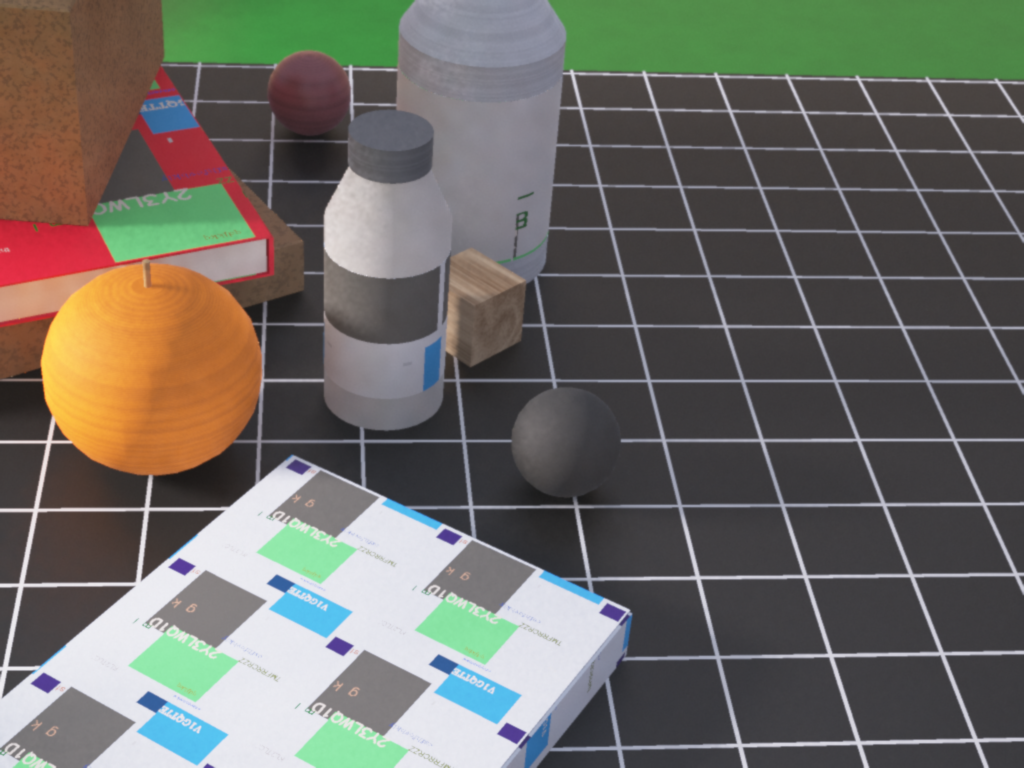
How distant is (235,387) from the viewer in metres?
0.614

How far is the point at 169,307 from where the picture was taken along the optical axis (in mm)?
605

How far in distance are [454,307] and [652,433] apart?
93 mm

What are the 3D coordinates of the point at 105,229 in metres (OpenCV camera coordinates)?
(-0.159, -0.060, 0.689)

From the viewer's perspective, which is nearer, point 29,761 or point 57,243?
point 29,761

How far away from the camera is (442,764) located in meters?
0.515

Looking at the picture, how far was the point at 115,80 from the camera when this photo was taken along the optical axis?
716 millimetres

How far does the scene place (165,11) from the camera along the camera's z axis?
103.75 inches

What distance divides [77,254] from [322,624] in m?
0.201

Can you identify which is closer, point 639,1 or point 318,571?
point 318,571

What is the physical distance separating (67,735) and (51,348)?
153mm

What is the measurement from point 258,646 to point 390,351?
0.465 ft

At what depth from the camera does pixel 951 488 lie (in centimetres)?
66.5

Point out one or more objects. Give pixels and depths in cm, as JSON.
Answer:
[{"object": "ball", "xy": [309, 92], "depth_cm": 82.3}, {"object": "bottle", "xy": [386, 276], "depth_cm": 62.9}]

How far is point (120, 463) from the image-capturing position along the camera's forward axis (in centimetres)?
61.5

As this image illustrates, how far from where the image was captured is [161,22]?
0.796 metres

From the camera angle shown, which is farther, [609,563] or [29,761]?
[609,563]

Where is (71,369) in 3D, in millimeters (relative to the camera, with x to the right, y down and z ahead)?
(-150, -5, 601)
